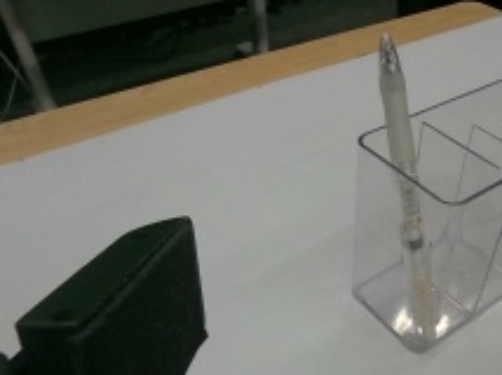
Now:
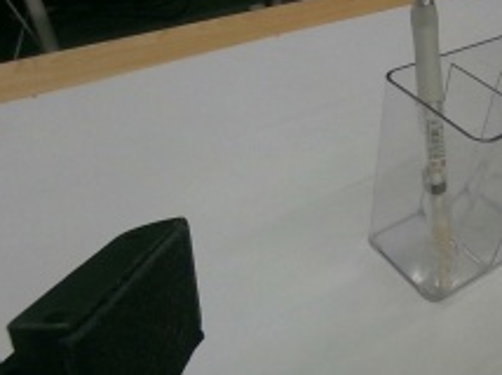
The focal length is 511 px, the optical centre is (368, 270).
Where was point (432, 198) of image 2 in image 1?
[411, 253]
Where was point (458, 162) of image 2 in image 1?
[432, 223]
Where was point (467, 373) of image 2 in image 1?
out of view
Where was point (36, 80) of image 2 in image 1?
[23, 142]
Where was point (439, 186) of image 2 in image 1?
[417, 242]
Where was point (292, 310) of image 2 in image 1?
[277, 368]
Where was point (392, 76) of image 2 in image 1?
[364, 139]
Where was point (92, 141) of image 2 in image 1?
[78, 203]
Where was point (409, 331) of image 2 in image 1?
out of view
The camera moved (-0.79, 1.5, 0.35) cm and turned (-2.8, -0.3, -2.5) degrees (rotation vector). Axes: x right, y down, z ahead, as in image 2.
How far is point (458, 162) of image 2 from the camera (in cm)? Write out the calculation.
In image 1: (432, 223)
Lens distortion: small
With the camera's turn undone = (432, 223) rotated by (2.8, 0.3, 2.5) degrees = (438, 201)
Disparity in y = 201 - 162 = 39 px
Pixels from centre = 201 - 270 = -69 px
Depth = (focal length * move down - pixels from centre * move ahead) / disparity = (511 * 1.5 - (-69) * 0.35) / 39 = (766.5 - (-24.15)) / 39 = 790.65 / 39 = 20.3 cm
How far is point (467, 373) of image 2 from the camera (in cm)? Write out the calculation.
In image 1: out of view, so can't triangulate
Depth by eye ~ 24.3 cm
